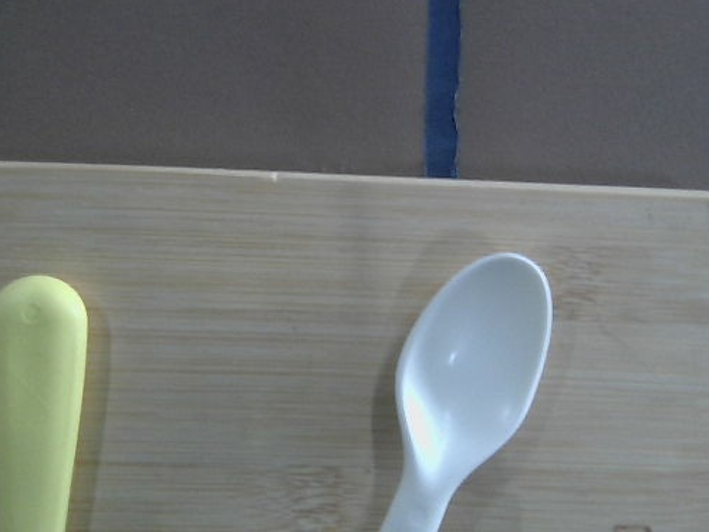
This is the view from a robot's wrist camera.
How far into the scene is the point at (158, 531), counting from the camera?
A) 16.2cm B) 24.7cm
A) 16.2cm
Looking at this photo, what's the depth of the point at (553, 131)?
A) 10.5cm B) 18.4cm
B) 18.4cm
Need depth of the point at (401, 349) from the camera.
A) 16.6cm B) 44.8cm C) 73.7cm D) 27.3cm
A) 16.6cm
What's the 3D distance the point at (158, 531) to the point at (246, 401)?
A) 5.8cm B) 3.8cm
B) 3.8cm
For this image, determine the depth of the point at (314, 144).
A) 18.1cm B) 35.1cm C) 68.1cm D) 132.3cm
A) 18.1cm
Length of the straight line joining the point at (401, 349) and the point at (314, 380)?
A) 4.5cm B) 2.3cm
B) 2.3cm
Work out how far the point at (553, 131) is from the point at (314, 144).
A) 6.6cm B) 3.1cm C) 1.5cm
A) 6.6cm
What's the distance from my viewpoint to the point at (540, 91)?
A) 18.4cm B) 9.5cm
A) 18.4cm
